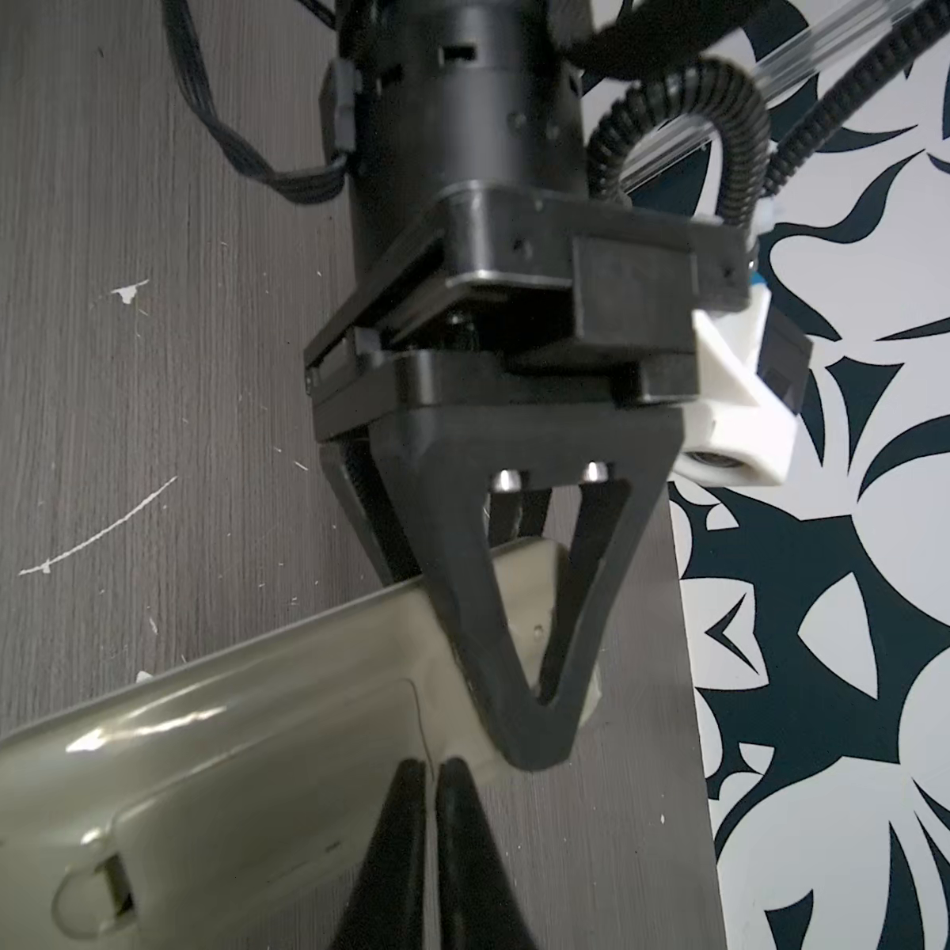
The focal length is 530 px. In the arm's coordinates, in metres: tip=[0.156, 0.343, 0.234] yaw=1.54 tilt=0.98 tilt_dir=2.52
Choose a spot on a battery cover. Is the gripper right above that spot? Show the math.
Battery cover: pixel (254, 781)
Going straight down, the gripper lands at: (375, 770)
Error right in the picture ≈ -0.023 m
Error up in the picture ≈ 0.000 m
Picture right, in the arm's axes = (cos(yaw), sin(yaw)) = (cos(1.54), sin(1.54)) = (0.031, 1.000)
Picture up, in the arm's axes = (-sin(yaw), cos(yaw)) = (-1.000, 0.031)
Move = error right · picture right + error up · picture up = -0.023 · (0.031, 1.000) + 0.000 · (-1.000, 0.031) = (-0.001, -0.023) m
Target = tip + move = (0.156, 0.343) + (-0.001, -0.023) = (0.155, 0.320) m
Length of the move = √((-0.001)² + (-0.023)²) = 0.023 m
Lined up (within 0.02 m)? 0.023 ≥ 0.02, so no
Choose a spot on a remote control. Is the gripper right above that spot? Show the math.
Remote control: pixel (286, 651)
Going straight down, the gripper lands at: (375, 770)
Error right in the picture ≈ -0.020 m
Error up in the picture ≈ 0.021 m
Picture right, in the arm's axes = (cos(yaw), sin(yaw)) = (cos(1.54), sin(1.54)) = (0.031, 1.000)
Picture up, in the arm's axes = (-sin(yaw), cos(yaw)) = (-1.000, 0.031)
Move = error right · picture right + error up · picture up = -0.020 · (0.031, 1.000) + 0.021 · (-1.000, 0.031) = (-0.022, -0.019) m
Target = tip + move = (0.156, 0.343) + (-0.022, -0.019) = (0.134, 0.324) m
Length of the move = √((-0.022)² + (-0.019)²) = 0.029 m
Lined up (within 0.02 m)? 0.029 ≥ 0.02, so no
